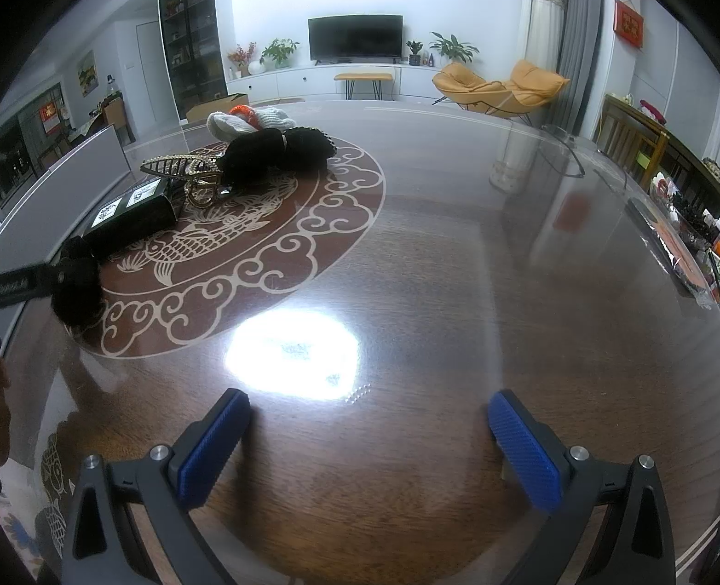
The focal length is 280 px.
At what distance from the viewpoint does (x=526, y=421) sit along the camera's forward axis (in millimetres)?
76

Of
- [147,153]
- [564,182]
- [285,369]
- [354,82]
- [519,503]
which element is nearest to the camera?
[519,503]

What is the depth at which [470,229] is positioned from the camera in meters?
0.179

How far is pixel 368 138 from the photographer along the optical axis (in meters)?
0.287

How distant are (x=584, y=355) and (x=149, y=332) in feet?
0.809

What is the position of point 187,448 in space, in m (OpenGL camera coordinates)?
(-0.051, -0.044, -0.062)

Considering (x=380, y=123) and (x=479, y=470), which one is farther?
(x=380, y=123)

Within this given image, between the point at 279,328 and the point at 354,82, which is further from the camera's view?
the point at 354,82

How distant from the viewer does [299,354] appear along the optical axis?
0.408 feet

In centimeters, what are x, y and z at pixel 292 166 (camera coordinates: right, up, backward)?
(-6.0, 11.2, -22.9)

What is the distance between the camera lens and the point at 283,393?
0.112 meters

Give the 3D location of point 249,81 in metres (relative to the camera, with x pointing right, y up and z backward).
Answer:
(-1.073, 2.074, -2.047)

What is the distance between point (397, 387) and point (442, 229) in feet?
0.365

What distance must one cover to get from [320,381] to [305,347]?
0.019m

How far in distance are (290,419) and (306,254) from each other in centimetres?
9.6

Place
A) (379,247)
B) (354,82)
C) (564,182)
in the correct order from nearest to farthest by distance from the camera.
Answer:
1. (379,247)
2. (564,182)
3. (354,82)

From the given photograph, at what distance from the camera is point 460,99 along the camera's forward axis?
132.7 cm

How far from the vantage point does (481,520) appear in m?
0.074

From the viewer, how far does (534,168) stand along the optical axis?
25.7 centimetres

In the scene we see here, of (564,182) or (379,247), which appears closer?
(379,247)

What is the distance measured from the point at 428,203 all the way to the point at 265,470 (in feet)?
0.635

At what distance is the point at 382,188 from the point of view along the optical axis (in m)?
0.212

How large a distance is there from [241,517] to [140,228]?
8.99 inches
